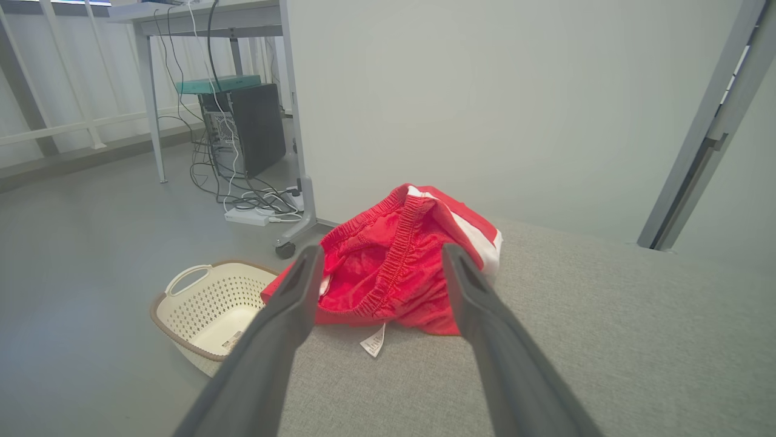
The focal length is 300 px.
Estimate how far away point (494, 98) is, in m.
0.689
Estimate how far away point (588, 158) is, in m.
0.654
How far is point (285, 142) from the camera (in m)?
2.019
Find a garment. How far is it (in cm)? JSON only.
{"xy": [394, 260], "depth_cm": 27.1}
